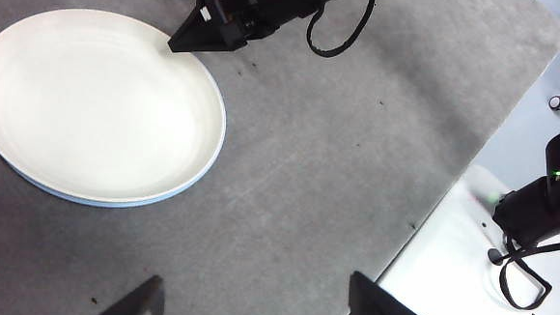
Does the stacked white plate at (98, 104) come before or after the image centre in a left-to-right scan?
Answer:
before
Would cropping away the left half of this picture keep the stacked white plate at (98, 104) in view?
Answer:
no
